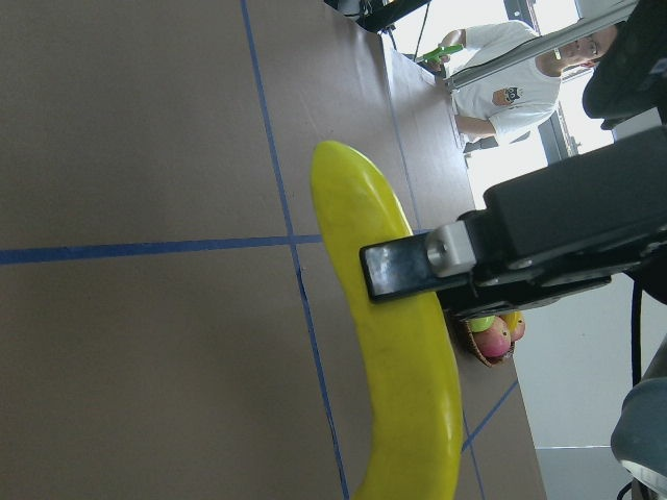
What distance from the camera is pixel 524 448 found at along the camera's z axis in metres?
1.159

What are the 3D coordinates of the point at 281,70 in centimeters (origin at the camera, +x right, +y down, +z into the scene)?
(-7.0, -24.7, 65.7)

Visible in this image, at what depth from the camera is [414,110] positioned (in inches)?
41.14

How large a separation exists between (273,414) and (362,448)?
171 millimetres

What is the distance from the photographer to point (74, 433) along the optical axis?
0.339 m

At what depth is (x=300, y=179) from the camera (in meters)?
0.638

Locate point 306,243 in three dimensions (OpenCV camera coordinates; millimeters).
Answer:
(-34, -11, 618)

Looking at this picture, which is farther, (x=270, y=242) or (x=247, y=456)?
(x=270, y=242)

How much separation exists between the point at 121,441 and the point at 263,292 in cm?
21.0

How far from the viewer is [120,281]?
394 millimetres

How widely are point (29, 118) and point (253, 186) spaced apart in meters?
0.240

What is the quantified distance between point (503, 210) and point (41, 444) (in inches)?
12.83

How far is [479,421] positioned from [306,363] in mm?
551

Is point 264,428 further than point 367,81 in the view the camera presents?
No

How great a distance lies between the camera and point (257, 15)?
2.096 feet

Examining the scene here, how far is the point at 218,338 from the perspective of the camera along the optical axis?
0.464 metres

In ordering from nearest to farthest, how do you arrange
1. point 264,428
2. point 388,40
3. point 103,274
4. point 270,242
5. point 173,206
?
point 103,274 < point 173,206 < point 264,428 < point 270,242 < point 388,40

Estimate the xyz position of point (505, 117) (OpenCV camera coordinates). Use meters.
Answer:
(0.790, -0.619, 2.217)

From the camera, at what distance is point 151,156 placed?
447mm

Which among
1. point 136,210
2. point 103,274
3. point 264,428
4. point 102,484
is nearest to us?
point 102,484

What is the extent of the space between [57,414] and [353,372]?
37.8 centimetres

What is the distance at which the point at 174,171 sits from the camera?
1.527 feet
